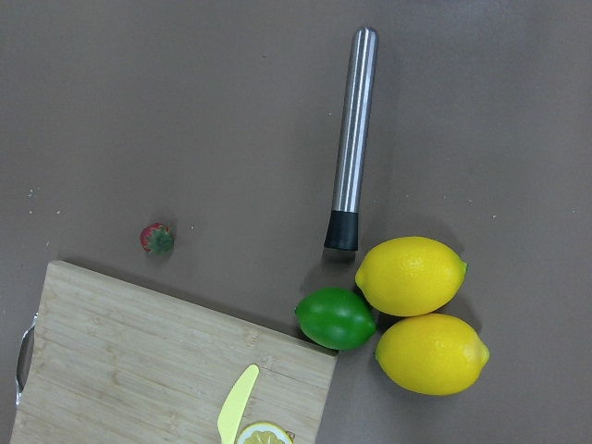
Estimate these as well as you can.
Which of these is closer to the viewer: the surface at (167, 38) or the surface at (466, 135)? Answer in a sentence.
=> In the comparison between the surface at (167, 38) and the surface at (466, 135), the closer to the camera is the surface at (466, 135).
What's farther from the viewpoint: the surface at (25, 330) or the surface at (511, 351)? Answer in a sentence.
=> Of the surface at (25, 330) and the surface at (511, 351), the more distant from the viewpoint is the surface at (25, 330).
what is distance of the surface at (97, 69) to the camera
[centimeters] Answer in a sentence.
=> As far as I can tell, the surface at (97, 69) is 47.6 centimetres from the camera.
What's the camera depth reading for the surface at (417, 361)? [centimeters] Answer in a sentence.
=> In camera coordinates, the surface at (417, 361) has a depth of 33.9 centimetres.
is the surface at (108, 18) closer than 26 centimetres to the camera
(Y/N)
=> N
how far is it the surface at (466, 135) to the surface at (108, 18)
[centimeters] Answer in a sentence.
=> The surface at (466, 135) and the surface at (108, 18) sit about 40.1 centimetres from each other.
